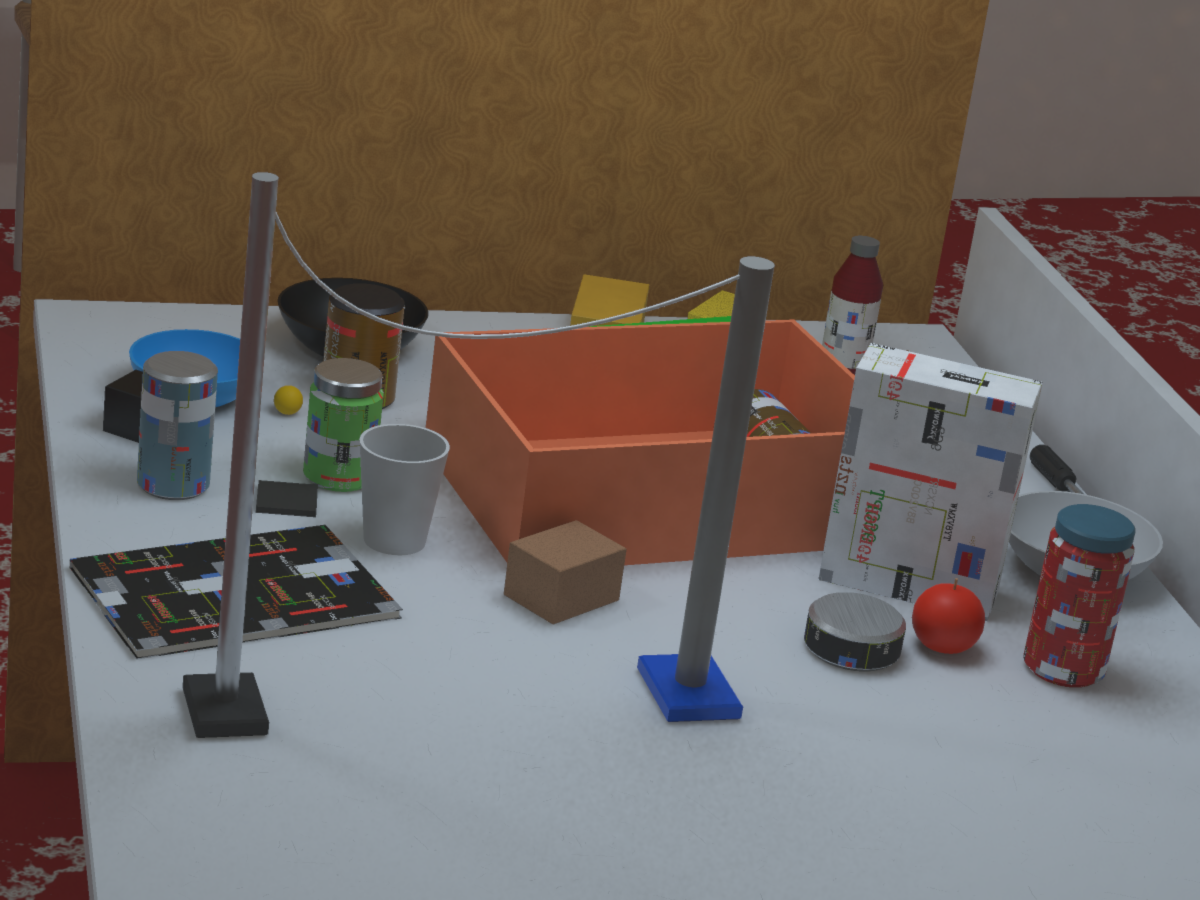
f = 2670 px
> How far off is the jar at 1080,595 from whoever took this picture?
7.4 ft.
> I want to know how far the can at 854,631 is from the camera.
7.5 ft.
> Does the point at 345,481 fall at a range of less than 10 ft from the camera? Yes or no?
Yes.
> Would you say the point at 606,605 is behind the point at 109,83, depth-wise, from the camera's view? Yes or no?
No.
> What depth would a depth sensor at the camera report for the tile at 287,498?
8.0 ft.
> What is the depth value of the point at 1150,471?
8.5 ft.
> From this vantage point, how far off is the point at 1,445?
12.6 ft.
